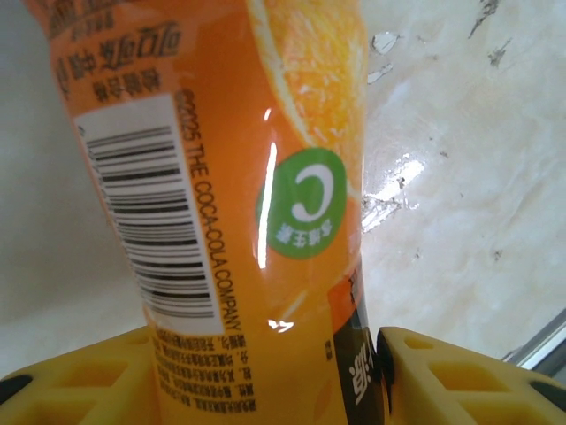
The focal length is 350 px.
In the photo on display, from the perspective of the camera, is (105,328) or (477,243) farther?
(477,243)

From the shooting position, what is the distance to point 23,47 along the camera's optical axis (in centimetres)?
9.4

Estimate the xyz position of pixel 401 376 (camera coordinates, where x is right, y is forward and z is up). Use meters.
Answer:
(0.026, 0.071, -0.033)

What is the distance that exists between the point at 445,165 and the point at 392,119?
0.028 meters

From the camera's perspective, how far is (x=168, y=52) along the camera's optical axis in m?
0.042

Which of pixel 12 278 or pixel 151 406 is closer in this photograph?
pixel 151 406

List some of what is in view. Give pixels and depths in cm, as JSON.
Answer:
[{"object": "orange-labelled bottle", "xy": [239, 221], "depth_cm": 4.8}]

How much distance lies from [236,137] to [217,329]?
2.8cm

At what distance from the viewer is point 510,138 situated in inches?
5.13

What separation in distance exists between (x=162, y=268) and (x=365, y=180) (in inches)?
3.49

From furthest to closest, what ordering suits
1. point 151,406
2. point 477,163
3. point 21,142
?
point 477,163, point 21,142, point 151,406

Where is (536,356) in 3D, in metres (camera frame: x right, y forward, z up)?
(0.119, 0.157, -0.064)

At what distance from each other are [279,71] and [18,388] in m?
0.068

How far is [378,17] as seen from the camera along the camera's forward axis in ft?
0.362

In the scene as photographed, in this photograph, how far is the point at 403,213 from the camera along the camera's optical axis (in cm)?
12.9

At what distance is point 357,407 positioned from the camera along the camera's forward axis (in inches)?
2.48

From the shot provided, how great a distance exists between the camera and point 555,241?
146 mm

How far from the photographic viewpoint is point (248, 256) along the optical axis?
0.049 meters
